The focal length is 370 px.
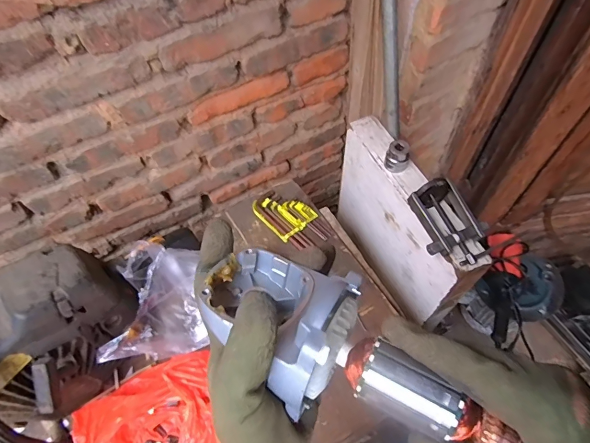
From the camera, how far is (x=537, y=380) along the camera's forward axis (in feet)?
0.621

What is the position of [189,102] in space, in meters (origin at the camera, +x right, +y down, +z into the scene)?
(-0.201, -0.227, 0.707)

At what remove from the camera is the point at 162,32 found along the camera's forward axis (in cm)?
58.9

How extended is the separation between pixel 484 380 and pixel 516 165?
2.539ft

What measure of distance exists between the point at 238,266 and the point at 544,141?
74.3 centimetres

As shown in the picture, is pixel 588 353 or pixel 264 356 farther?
pixel 588 353

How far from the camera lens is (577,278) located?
1158 mm

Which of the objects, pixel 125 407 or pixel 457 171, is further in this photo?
pixel 457 171

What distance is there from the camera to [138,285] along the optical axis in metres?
0.607

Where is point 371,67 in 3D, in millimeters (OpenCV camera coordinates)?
(157, -315, 759)

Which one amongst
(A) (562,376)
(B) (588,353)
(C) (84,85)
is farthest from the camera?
(B) (588,353)

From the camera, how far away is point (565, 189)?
921mm

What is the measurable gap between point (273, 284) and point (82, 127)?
0.549 meters

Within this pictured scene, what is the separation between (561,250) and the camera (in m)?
1.249

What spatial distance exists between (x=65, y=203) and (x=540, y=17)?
37.21 inches

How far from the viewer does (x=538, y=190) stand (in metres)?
0.909

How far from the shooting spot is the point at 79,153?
683 millimetres

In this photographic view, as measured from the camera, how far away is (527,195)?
0.930m

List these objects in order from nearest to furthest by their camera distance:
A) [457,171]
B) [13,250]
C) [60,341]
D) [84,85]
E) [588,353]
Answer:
[60,341], [84,85], [13,250], [457,171], [588,353]

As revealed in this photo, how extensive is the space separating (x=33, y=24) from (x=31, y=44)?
0.029 meters

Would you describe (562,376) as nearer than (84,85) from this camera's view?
Yes

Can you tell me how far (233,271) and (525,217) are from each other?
1026 millimetres

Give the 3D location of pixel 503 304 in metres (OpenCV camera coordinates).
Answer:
(0.579, 0.231, 1.025)
